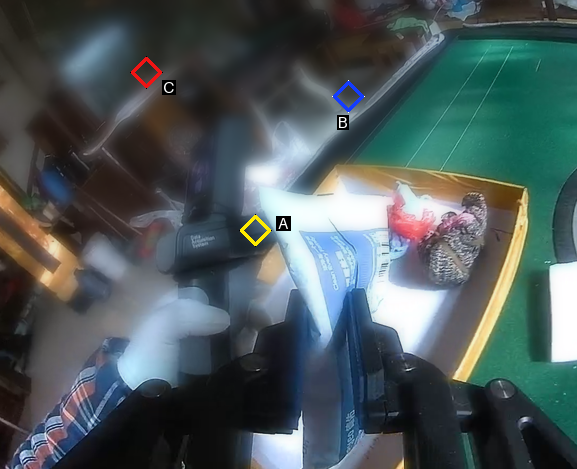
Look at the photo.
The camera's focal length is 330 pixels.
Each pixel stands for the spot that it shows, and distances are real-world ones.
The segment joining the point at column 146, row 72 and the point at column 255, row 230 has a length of 3.08 m.
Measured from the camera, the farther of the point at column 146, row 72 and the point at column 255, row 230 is the point at column 146, row 72.
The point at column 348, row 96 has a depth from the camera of 2.26 m.
